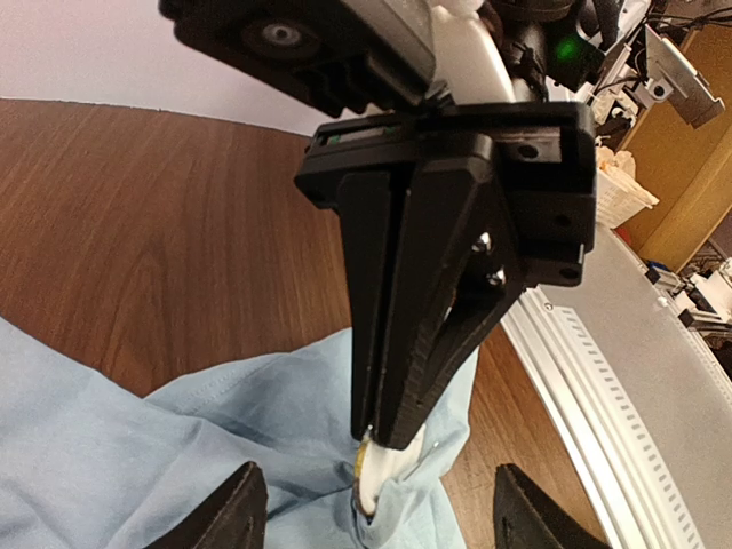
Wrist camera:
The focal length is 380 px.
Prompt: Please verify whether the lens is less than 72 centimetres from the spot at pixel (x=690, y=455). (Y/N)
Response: Y

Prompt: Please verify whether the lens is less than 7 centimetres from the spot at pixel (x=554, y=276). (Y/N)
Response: N

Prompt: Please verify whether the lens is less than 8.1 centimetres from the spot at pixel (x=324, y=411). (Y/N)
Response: N

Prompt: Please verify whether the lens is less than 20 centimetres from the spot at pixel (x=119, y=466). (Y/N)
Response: Y

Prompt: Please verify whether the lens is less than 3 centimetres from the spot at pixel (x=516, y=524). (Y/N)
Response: N

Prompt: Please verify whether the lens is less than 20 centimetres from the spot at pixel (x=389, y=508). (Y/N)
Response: Y

